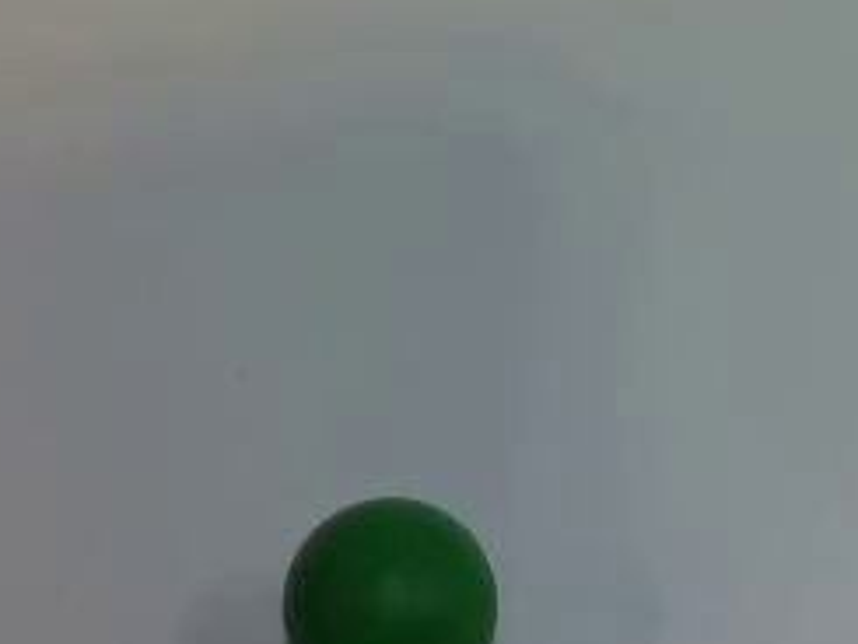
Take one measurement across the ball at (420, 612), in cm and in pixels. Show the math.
True size ≈ 4.3 cm
Edge pixels: (285, 612), (499, 612)
Apparent size = 499 − 285 = 214 px
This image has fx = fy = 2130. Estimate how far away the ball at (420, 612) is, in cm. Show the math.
Depth = focal length × true size ÷ apparent size = 2130 × 4.3 ÷ 214 = 42.8 cm
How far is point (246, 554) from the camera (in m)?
0.48
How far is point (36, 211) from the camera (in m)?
0.55
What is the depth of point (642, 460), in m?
0.48
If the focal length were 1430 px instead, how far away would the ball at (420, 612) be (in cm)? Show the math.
Depth = focal length × true size ÷ apparent size = 1430 × 4.3 ÷ 214 = 28.7 cm
